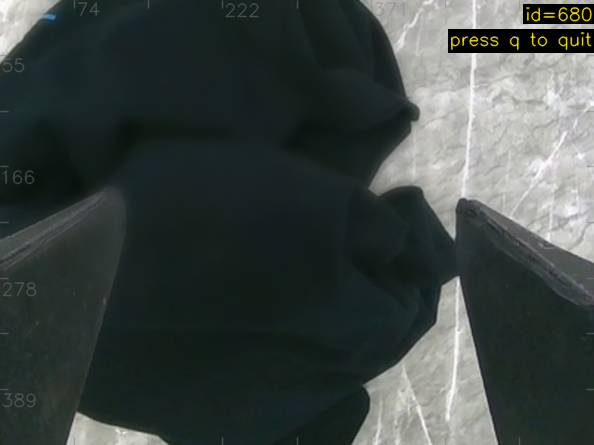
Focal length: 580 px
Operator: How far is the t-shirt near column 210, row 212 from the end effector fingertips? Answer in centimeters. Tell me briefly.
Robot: About 9.8 cm straight-line.
